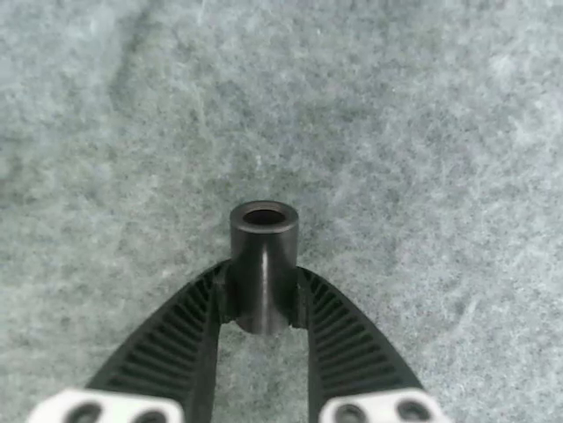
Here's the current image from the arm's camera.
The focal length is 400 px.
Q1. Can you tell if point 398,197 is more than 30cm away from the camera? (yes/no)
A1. No.

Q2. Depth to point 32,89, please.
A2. Roughly 12cm.

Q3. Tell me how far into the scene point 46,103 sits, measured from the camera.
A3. Roughly 12cm.

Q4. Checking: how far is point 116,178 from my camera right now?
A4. Roughly 13cm.

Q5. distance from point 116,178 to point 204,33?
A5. Roughly 5cm.

